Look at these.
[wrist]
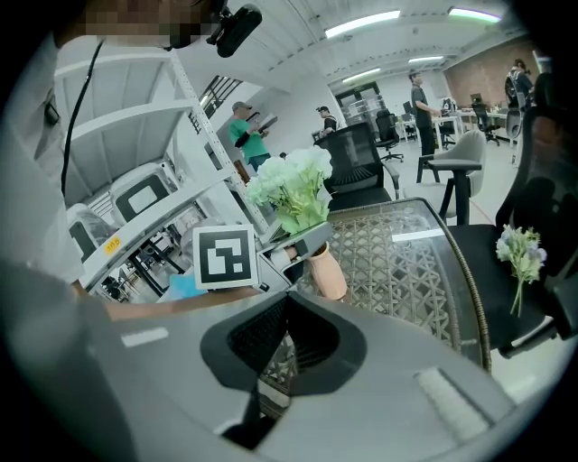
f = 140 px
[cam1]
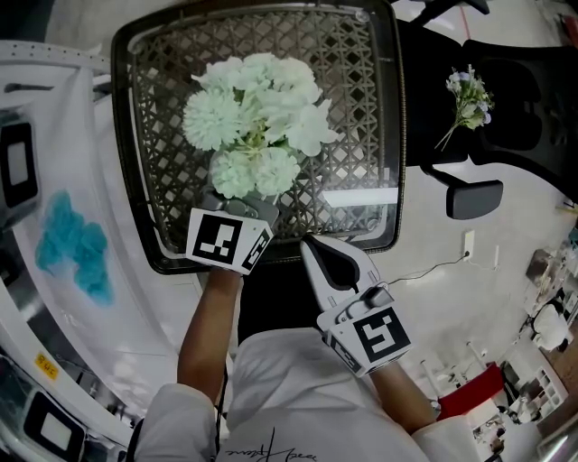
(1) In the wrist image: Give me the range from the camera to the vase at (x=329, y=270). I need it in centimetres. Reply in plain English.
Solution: The range from the camera to the vase at (x=329, y=270) is 22.7 cm.
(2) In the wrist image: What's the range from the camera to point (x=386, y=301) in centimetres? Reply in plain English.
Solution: Point (x=386, y=301) has a depth from the camera of 21.1 cm.
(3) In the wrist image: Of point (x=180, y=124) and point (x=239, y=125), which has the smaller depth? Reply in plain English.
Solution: Between point (x=180, y=124) and point (x=239, y=125), the lens is nearest to point (x=180, y=124).
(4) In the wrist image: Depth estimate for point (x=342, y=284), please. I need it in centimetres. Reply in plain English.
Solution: The range from the camera to point (x=342, y=284) is 24.5 cm.
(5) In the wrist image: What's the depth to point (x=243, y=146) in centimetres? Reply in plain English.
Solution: The estimated depth of point (x=243, y=146) from the camera is 161.5 cm.
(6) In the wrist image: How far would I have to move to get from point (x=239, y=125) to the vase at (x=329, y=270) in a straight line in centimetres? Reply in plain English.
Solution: The vector from point (x=239, y=125) to the vase at (x=329, y=270) has a length of 205.2 cm.
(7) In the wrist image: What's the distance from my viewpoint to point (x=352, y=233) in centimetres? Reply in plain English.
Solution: Looking through the camera, point (x=352, y=233) is about 42.1 cm away.
